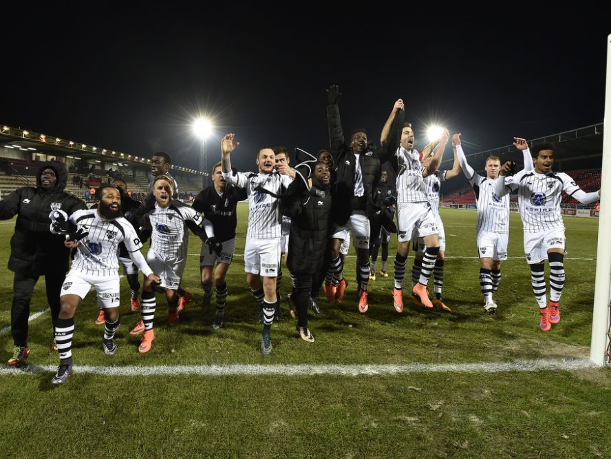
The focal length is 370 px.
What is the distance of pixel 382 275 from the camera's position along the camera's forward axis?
8217 mm

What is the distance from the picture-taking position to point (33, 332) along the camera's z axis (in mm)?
4438

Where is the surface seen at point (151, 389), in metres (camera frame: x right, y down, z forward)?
(-1.29, 1.33, 3.09)

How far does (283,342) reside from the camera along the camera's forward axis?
4196 mm

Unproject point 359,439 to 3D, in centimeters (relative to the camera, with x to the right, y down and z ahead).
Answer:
(36, 139, 243)

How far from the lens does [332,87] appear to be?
4.74 metres

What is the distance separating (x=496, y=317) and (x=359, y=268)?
204 centimetres

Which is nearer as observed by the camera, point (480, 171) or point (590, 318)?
point (590, 318)

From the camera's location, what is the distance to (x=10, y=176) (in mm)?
36579

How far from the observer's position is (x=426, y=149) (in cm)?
606

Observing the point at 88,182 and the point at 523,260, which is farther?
the point at 88,182

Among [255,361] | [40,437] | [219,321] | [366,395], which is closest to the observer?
[40,437]

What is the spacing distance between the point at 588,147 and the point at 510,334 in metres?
46.1

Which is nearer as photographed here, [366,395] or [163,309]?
[366,395]

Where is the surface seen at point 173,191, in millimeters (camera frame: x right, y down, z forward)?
(-1712, -498, 4797)

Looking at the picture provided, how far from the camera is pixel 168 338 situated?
429 centimetres

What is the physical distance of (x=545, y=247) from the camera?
489 centimetres

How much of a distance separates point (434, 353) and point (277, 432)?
207 centimetres

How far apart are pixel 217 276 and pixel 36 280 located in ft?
6.33

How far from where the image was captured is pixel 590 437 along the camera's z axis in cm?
243

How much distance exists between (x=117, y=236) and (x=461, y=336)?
3.98 metres

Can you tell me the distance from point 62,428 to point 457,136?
5674 millimetres

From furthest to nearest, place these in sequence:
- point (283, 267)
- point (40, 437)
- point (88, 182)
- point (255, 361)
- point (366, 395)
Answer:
point (88, 182)
point (283, 267)
point (255, 361)
point (366, 395)
point (40, 437)
